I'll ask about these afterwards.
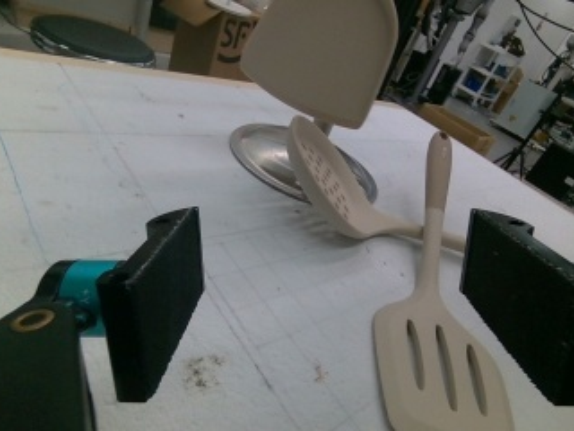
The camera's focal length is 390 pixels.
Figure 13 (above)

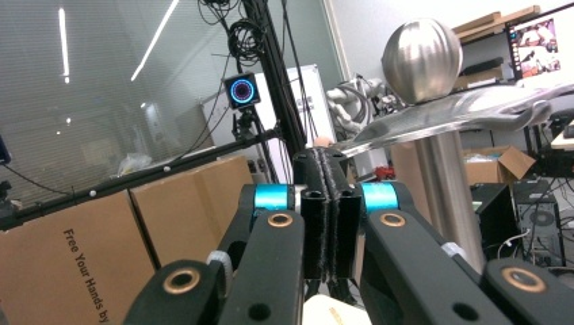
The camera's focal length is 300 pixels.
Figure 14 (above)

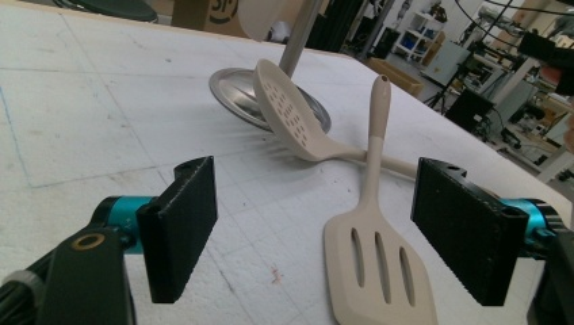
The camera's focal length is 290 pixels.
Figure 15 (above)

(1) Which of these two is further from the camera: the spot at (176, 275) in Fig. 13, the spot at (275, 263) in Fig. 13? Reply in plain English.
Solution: The spot at (275, 263) in Fig. 13, by depth.
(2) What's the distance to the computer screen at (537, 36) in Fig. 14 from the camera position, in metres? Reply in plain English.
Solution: Somewhere near 1.278 m.
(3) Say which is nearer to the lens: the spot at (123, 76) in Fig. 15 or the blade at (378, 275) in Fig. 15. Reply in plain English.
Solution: Closer: the blade at (378, 275) in Fig. 15
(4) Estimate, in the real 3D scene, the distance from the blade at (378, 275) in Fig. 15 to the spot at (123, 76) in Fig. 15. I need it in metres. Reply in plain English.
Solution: approx 0.265 m
